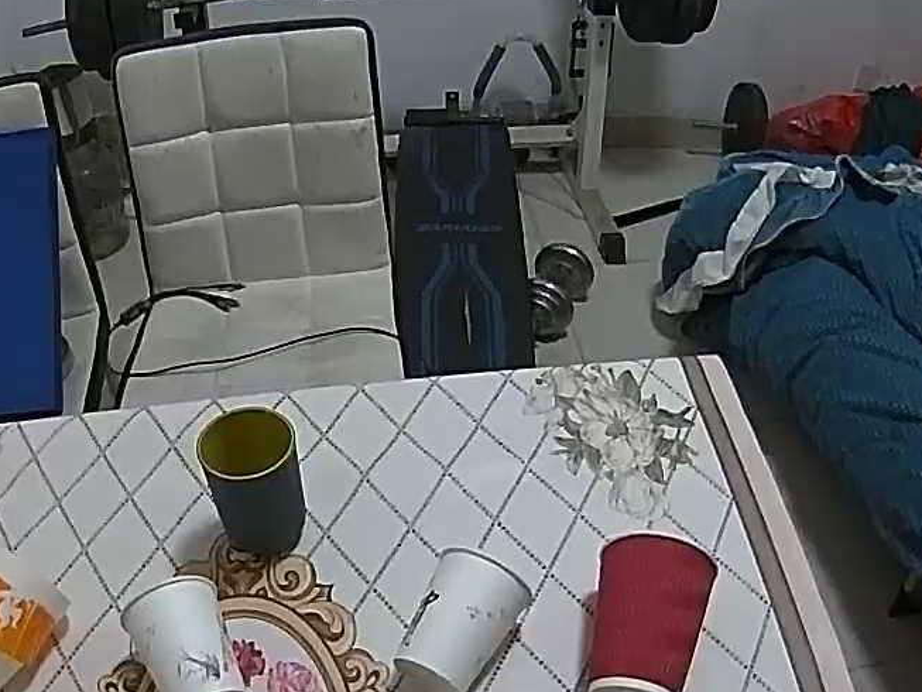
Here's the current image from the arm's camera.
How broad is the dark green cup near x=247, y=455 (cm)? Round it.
7 centimetres.
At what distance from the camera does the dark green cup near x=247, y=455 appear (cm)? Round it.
65 centimetres.
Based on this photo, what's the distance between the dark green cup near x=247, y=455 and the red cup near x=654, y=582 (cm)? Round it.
31 centimetres.
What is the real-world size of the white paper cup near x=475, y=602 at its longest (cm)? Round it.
10 centimetres.
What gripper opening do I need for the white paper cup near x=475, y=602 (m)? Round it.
0.06 metres.
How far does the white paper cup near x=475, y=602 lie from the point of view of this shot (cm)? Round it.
58 centimetres.
